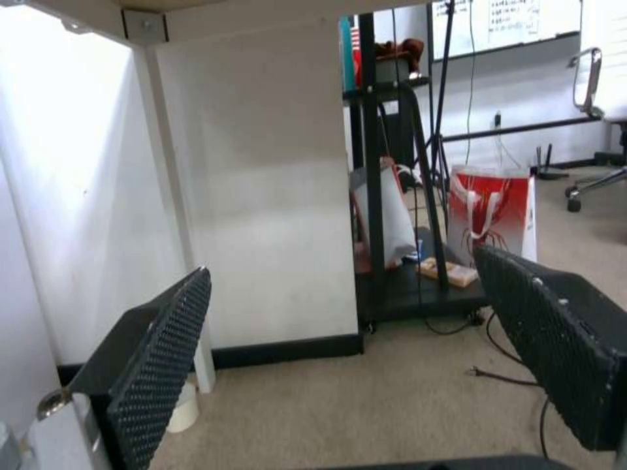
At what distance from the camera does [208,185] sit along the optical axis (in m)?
0.838

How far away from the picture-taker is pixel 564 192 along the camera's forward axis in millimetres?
2224

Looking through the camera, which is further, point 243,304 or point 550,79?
point 550,79

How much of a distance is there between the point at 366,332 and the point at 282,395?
0.326 m

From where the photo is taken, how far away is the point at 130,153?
2.708 ft

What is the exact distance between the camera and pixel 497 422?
67.1cm

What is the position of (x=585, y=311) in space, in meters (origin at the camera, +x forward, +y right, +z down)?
(0.077, 0.066, 0.013)

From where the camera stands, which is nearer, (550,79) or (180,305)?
(180,305)

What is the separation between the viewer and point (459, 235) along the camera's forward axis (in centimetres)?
130.3

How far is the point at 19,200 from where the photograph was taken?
0.853 meters

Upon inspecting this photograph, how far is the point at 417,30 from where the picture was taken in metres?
2.506

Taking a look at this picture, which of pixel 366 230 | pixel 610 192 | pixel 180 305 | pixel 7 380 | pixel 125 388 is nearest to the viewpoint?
pixel 125 388

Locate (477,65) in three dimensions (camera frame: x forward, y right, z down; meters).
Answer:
(2.689, 1.387, -1.117)

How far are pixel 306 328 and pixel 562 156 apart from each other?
302.3cm

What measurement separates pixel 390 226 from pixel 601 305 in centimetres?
102.3

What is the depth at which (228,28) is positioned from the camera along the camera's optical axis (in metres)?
0.649

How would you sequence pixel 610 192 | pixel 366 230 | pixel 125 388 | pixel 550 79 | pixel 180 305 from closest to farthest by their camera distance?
1. pixel 125 388
2. pixel 180 305
3. pixel 366 230
4. pixel 610 192
5. pixel 550 79

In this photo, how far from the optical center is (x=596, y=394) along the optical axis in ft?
0.227

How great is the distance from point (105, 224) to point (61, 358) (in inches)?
14.51

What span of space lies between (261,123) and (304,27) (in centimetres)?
20.0

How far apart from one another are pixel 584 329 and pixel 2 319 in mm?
1073

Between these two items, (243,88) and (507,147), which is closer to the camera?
(243,88)

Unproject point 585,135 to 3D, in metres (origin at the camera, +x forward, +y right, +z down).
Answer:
(2.774, 2.382, -0.695)
